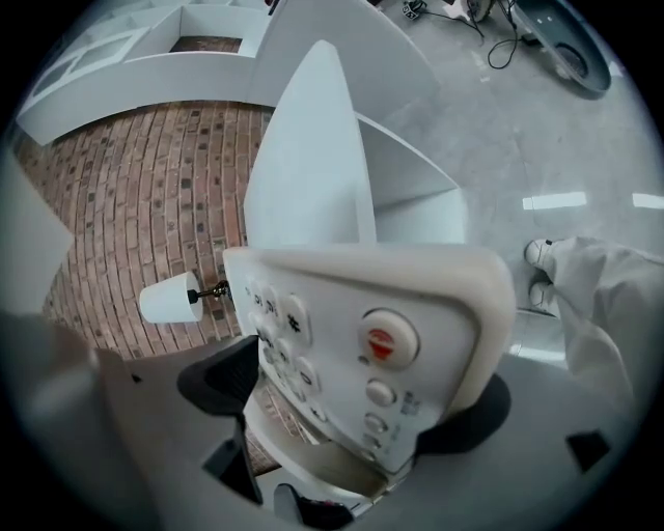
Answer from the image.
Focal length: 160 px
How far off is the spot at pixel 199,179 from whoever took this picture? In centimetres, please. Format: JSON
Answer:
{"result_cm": 46.6}
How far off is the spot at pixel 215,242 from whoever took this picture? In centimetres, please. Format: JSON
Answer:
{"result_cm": 52.0}
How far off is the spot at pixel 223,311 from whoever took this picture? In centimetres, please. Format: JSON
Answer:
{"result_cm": 53.5}
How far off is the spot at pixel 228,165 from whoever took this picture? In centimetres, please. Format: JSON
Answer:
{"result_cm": 52.6}
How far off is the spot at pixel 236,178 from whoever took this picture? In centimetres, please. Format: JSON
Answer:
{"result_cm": 54.9}
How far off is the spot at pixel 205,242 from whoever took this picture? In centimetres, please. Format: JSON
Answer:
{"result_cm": 49.9}
